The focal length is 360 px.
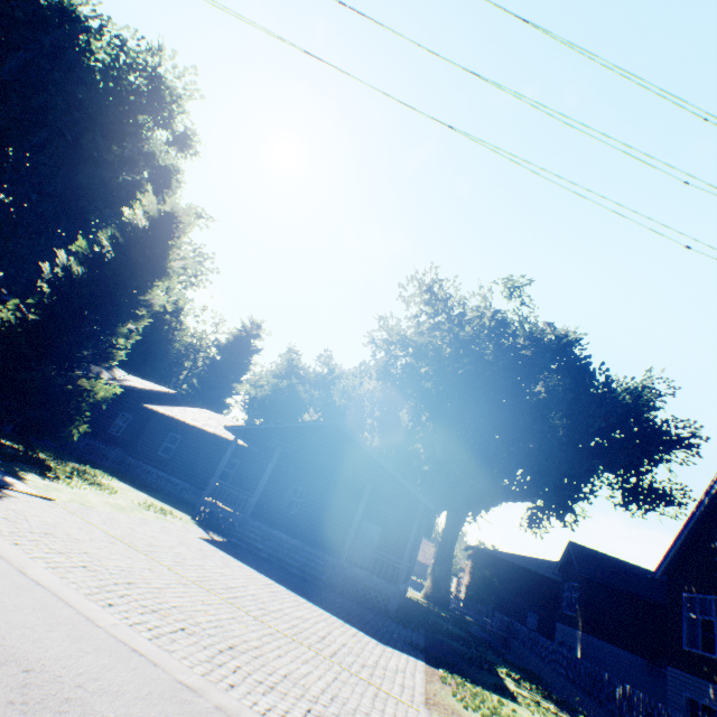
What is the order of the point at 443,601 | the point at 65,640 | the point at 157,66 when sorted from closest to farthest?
the point at 65,640
the point at 443,601
the point at 157,66

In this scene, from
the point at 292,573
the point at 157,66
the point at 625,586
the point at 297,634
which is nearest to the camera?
the point at 297,634

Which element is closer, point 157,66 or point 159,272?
point 159,272

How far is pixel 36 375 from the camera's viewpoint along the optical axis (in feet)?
45.3

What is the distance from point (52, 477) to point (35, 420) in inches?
114

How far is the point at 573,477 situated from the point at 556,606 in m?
20.2

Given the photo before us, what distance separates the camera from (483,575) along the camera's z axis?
4225 centimetres

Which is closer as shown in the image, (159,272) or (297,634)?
(297,634)

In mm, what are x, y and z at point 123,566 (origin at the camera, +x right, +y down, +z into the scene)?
(-4394, 3890, 6711)

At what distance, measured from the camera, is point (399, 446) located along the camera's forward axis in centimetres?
3080

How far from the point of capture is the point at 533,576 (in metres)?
44.2

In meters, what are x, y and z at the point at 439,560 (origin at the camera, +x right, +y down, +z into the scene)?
(7.38, 18.37, 32.56)

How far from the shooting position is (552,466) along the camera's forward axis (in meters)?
31.4

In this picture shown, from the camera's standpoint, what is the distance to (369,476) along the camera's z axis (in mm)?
16891

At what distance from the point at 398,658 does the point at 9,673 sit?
8.59 metres

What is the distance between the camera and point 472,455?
94.8 ft

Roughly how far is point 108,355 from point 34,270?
27319 millimetres

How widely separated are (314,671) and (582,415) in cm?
3322

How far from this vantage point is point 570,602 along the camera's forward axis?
93.4ft

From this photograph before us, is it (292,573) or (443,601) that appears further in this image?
(443,601)

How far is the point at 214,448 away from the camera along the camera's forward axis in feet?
79.7

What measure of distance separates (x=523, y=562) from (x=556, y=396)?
2648 cm

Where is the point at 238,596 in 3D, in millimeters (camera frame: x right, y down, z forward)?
(-2761, 5458, 8219)
